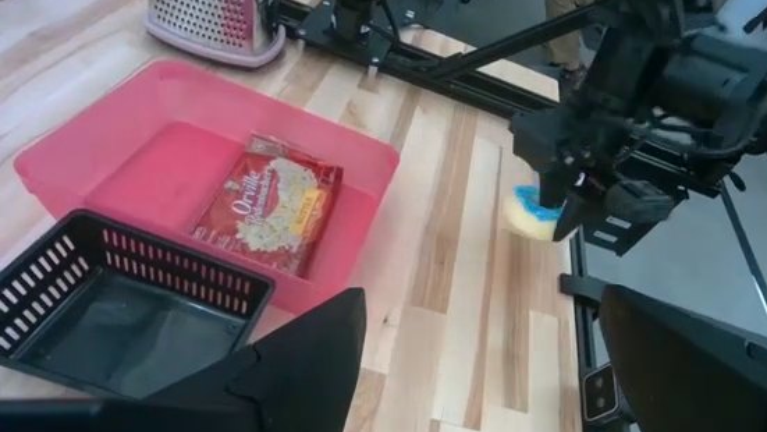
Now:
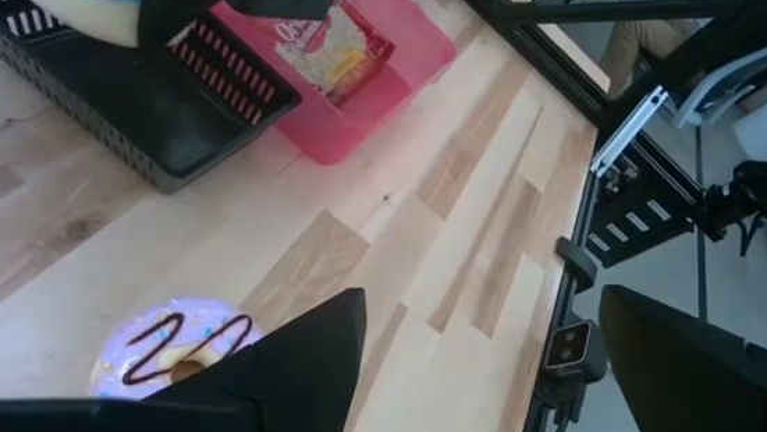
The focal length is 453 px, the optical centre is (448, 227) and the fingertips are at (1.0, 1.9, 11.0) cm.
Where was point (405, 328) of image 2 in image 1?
out of view
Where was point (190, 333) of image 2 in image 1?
out of view
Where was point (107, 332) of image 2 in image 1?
out of view
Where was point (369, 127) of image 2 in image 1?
[349, 267]
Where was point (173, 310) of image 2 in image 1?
out of view
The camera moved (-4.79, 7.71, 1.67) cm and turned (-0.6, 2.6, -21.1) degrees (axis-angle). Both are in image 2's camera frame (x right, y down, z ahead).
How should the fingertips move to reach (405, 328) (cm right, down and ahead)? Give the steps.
In image 1: out of view, so can't triangulate
Estimated depth ≈ 34.8 cm
Right of the camera = (x − centre x) × depth / focal length = (405 − 448) × 34.8 / 453 = -3.3 cm
Down from the camera = (y − centre y) × depth / focal length = (328 − 227) × 34.8 / 453 = 7.8 cm
Offset = (right, down, depth) − fingertips = (-3.3, 7.8, 34.8) − (1.0, 1.9, 11.0) = (-4.3, 5.9, 23.8) cm
Would closing now pinch that exact spot? no
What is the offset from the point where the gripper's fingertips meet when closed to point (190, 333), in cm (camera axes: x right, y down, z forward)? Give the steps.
In image 1: out of view, so can't triangulate
Estimated depth ≈ 23.7 cm
Right of the camera ≈ -13.7 cm
Down from the camera ≈ 5.6 cm
Offset = (right, down, depth) − fingertips = (-13.7, 5.6, 23.7) − (1.0, 1.9, 11.0) = (-14.7, 3.7, 12.7) cm
Would closing now pinch that exact spot? no
